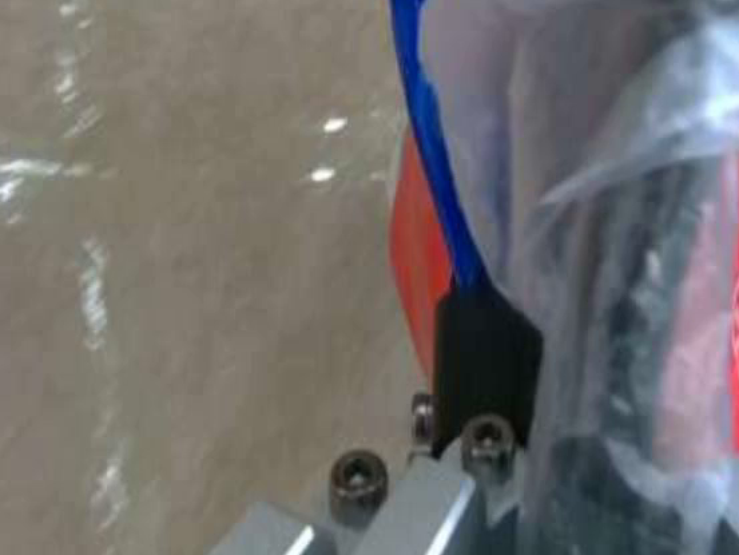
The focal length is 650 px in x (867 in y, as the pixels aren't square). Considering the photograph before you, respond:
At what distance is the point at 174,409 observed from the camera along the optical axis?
434mm

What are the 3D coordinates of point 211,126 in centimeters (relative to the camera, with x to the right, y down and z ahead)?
(-10.4, -7.7, 45.9)

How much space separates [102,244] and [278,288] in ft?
0.363

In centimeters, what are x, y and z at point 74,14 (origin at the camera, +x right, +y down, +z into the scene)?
(-19.0, -12.9, 45.2)

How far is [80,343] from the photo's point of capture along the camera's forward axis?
1.411 feet

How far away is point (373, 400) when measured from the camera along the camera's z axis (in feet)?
1.480

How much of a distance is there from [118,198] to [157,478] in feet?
0.446

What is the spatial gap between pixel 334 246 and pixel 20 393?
20.1 centimetres

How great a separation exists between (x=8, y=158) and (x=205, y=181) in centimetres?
11.5

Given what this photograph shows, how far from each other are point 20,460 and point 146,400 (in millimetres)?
72

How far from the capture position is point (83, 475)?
0.421 meters

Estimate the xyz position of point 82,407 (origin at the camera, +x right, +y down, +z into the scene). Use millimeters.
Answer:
(-174, 60, 426)

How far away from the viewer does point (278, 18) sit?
47.3 cm

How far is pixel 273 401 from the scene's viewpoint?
0.444 m

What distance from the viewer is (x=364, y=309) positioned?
0.459m

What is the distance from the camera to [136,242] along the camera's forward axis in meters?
0.443

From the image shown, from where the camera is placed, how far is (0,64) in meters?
0.442

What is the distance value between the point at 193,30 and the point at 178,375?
175 mm
